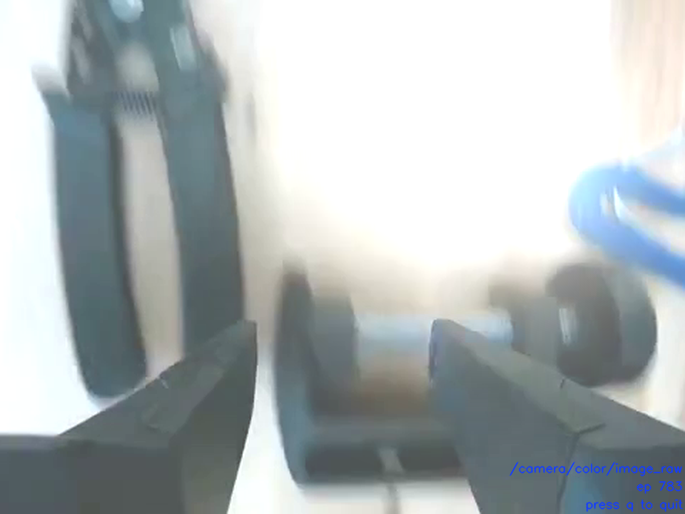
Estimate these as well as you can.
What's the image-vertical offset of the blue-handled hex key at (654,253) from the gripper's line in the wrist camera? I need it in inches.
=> 0.2 up
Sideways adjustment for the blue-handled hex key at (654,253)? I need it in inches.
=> 4.2 right
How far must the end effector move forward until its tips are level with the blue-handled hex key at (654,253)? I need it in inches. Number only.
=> 2.0
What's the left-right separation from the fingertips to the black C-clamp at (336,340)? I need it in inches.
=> 0.1 left
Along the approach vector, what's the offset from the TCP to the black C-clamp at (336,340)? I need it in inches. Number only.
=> 0.5
